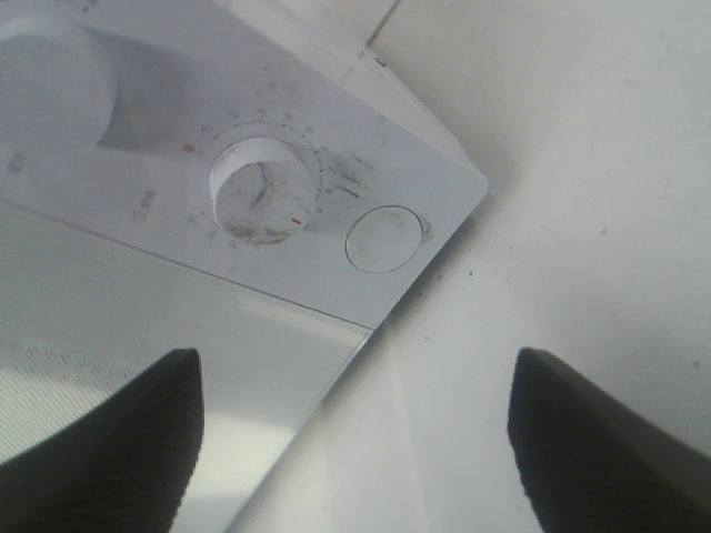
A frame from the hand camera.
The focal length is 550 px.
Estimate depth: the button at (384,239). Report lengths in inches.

9.6 in

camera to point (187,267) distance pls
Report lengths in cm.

22.5 cm

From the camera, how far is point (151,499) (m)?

0.093 m

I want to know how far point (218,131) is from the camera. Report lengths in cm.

19.6 cm

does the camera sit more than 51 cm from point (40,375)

no

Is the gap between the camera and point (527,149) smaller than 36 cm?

yes

